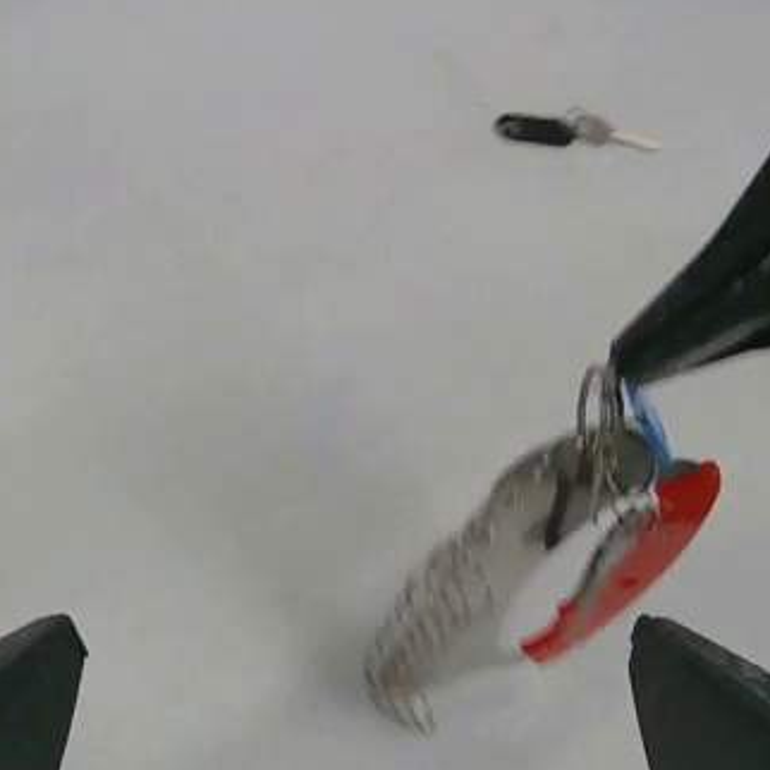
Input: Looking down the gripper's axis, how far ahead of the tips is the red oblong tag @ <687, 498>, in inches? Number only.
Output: 3.4
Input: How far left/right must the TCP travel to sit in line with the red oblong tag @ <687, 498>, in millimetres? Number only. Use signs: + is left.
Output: -91
